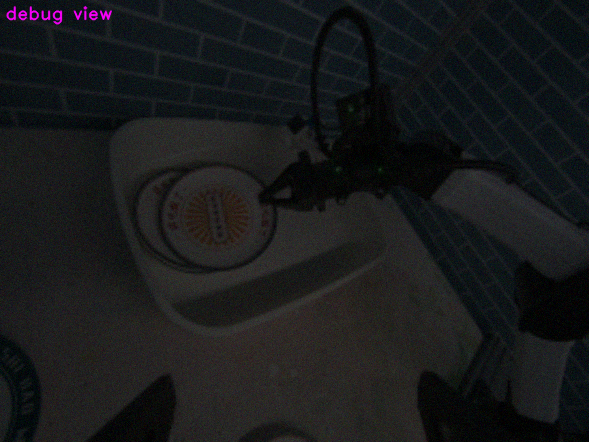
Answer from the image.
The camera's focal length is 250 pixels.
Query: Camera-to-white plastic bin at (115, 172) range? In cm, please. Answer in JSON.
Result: {"answer_cm": 30.5}
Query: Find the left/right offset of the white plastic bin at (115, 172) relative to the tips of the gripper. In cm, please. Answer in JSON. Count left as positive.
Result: {"left_cm": 21.6}
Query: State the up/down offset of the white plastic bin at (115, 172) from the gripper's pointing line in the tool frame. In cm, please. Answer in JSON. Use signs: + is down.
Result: {"down_cm": -2.3}
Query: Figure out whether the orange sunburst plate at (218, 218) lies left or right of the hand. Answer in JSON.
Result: {"answer": "left"}
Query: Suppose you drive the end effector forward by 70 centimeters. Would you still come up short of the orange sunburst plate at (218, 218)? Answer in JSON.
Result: {"answer": false}
